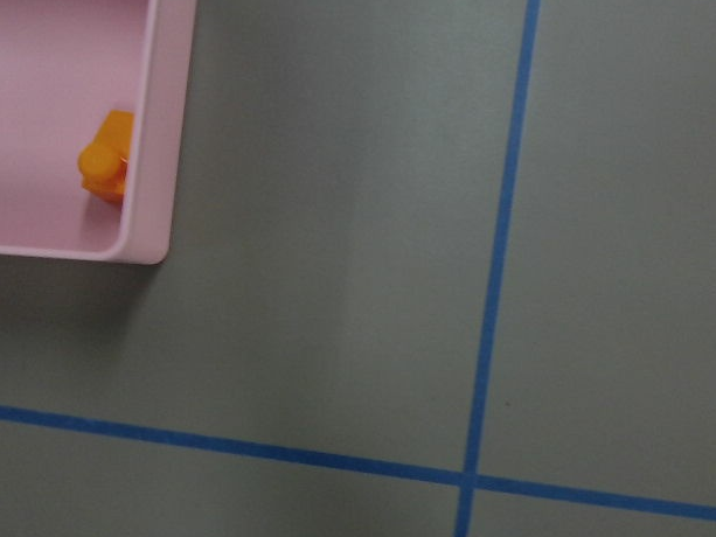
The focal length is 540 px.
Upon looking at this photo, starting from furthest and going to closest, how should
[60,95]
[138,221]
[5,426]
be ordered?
[60,95]
[5,426]
[138,221]

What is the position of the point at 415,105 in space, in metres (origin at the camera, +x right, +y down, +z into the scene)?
(0.044, -0.125, 0.412)

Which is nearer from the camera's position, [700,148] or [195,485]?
[195,485]

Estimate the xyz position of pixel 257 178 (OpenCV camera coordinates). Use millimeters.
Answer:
(-75, -67, 401)

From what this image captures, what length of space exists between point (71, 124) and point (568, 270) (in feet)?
1.263

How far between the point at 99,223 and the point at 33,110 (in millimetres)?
101

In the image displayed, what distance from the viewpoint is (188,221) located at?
395 mm

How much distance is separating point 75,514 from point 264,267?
0.213 meters

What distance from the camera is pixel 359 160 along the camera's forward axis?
1.331 ft

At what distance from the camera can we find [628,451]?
390mm

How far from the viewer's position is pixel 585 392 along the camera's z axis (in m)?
0.393

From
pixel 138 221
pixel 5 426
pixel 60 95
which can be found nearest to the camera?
pixel 138 221

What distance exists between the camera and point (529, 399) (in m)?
0.391

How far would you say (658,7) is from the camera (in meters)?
0.430

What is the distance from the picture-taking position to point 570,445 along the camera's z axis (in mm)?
389

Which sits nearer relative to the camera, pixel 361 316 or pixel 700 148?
pixel 361 316

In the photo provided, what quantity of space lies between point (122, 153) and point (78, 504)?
0.795 feet

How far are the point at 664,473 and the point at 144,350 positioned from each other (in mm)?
383

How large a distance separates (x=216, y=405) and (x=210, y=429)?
1.6cm

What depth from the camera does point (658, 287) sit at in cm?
40.4

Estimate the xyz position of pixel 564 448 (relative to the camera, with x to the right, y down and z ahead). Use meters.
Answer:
(0.148, 0.129, 0.388)

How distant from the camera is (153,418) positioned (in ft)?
1.243

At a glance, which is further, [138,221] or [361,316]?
[361,316]
